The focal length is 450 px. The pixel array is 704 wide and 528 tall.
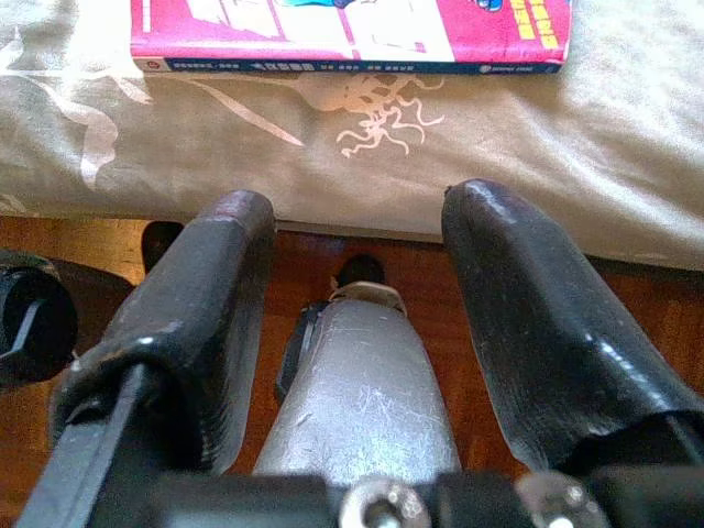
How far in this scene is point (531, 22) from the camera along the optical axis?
210mm

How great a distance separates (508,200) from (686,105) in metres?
0.20

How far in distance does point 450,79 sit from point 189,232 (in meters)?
0.19

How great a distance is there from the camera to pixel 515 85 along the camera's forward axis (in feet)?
0.71

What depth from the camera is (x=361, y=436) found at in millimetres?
142

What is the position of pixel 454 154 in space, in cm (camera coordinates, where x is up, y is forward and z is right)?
(5.5, 22.8, 5.6)

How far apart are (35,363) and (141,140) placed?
17.6 centimetres

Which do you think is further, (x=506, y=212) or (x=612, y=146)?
(x=612, y=146)

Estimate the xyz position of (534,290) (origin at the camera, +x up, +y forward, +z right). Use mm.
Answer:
(-4, 62, 26)

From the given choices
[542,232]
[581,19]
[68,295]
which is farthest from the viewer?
[68,295]

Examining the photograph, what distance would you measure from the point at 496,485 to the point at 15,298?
0.34m

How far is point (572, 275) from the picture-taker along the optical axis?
62mm

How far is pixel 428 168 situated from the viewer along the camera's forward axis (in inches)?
9.22

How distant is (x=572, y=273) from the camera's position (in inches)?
2.45

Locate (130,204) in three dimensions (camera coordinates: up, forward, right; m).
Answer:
(0.036, 0.278, -0.138)

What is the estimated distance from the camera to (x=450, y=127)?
223mm

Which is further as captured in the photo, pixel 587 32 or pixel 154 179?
pixel 154 179

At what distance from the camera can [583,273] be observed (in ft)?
0.21

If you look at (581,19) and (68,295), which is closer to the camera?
(581,19)

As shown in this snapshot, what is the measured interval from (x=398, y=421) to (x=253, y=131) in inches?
6.53

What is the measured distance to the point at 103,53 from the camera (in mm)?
229

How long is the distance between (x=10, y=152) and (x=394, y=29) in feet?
0.76

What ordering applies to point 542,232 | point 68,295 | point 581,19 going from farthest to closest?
point 68,295 → point 581,19 → point 542,232
